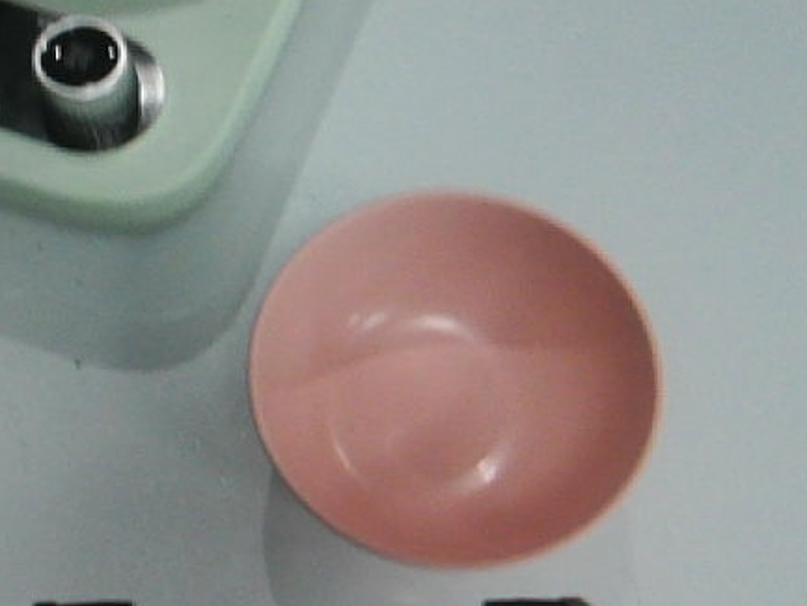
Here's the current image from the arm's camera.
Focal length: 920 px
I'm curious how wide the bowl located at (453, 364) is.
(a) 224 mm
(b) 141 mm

(b) 141 mm

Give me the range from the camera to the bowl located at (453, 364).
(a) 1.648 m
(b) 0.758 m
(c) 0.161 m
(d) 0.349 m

(d) 0.349 m

